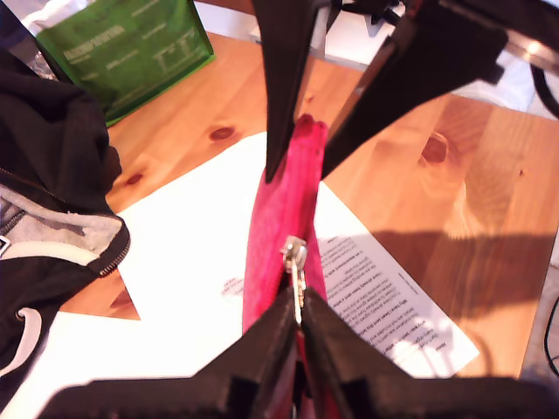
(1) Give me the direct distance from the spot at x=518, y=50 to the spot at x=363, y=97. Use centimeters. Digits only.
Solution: 5.0
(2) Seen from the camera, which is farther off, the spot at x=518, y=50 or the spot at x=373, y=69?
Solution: spot at x=373, y=69
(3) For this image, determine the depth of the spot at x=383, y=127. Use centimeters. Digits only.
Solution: 14.1
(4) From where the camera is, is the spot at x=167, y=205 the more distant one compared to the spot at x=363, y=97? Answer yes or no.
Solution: Yes.
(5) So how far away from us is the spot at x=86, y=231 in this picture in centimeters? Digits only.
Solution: 37.6
